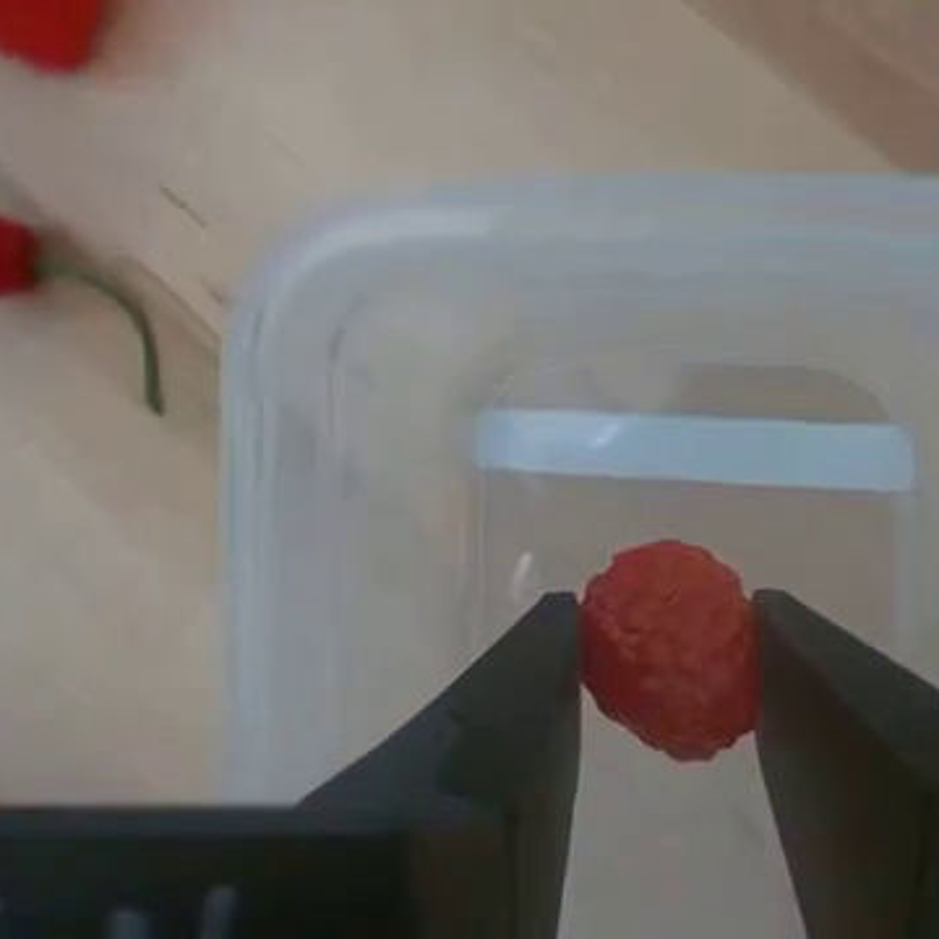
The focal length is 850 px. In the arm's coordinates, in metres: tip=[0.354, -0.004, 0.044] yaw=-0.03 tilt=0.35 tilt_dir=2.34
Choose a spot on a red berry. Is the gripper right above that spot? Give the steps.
Red berry: at (669, 648)
Going straight down, the gripper lands at: (673, 620)
Offset right in the picture ≈ 0.001 m
Offset up in the picture ≈ -0.001 m
Picture right, in the arm's axes = (cos(yaw), sin(yaw)) = (cos(-0.03), sin(-0.03)) = (1.000, -0.030)
Picture up, in the arm's axes = (-sin(yaw), cos(yaw)) = (0.030, 1.000)
Move = offset right · picture right + offset up · picture up = 0.001 · (1.000, -0.030) + (-0.001) · (0.030, 1.000) = (0.001, -0.001) m
Target = tip + move = (0.354, -0.004) + (0.001, -0.001) = (0.355, -0.005) m
Length of the move = √(0.001² + (-0.001)²) = 0.001 m
Lined up (within 0.02 m)? 0.001 < 0.02, so yes
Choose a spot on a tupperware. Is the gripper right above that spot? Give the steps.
Tupperware: at (702, 470)
Going straight down, the gripper lands at: (673, 620)
Offset right in the picture ≈ -0.003 m
Offset up in the picture ≈ 0.013 m
Picture right, in the arm's axes = (cos(yaw), sin(yaw)) = (cos(-0.03), sin(-0.03)) = (1.000, -0.030)
Picture up, in the arm's axes = (-sin(yaw), cos(yaw)) = (0.030, 1.000)
Move = offset right · picture right + offset up · picture up = -0.003 · (1.000, -0.030) + 0.013 · (0.030, 1.000) = (-0.003, 0.013) m
Target = tip + move = (0.354, -0.004) + (-0.003, 0.013) = (0.351, 0.009) m
Length of the move = √((-0.003)² + 0.013²) = 0.013 m
Lined up (within 0.02 m)? 0.013 < 0.02, so yes
